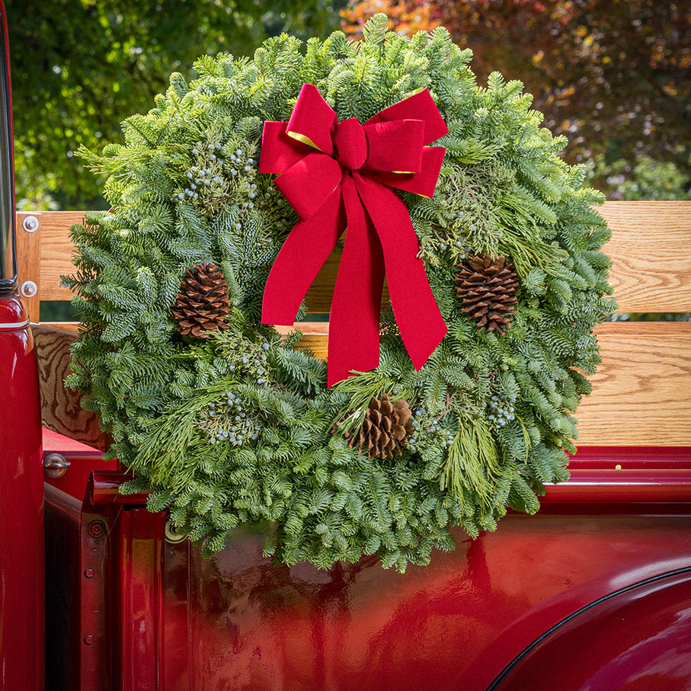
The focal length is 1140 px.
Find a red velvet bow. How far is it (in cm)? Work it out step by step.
Pixel: (369, 212)
Endpoints: (311, 84), (365, 369)
Span in pixels = sqrt((365 - 311)^2 + (369 - 84)^2) = 290 px
Real span ≈ 38.0 cm
Distance from the camera = focal length * real span / span in pixels = 1140 * 38.0 / 290 = 149.4 cm
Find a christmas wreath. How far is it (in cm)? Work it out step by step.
Pixel: (392, 363)
Endpoints: (127, 488), (545, 129)
Span in pixels = sqrt((545 - 127)^2 + (488 - 129)^2) = 551 px
Real span ≈ 72.2 cm
Distance from the camera = focal length * real span / span in pixels = 1140 * 72.2 / 551 = 149.4 cm
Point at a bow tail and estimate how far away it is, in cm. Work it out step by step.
Pixel: (355, 293)
Endpoints: (344, 379), (352, 179)
Span in pixels = sqrt((352 - 344)^2 + (379 - 179)^2) = 200 px
Real span ≈ 26.3 cm
Distance from the camera = focal length * real span / span in pixels = 1140 * 26.3 / 200 = 149.9 cm
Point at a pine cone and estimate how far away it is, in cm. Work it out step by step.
Pixel: (202, 302)
Endpoints: (195, 337), (209, 262)
Span in pixels = sqrt((209 - 195)^2 + (337 - 262)^2) = 76 px
Real span ≈ 9.9 cm
Distance from the camera = focal length * real span / span in pixels = 1140 * 9.9 / 76 = 148.5 cm
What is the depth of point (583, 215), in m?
1.568
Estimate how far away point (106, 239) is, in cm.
149.1
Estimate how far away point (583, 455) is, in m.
1.613
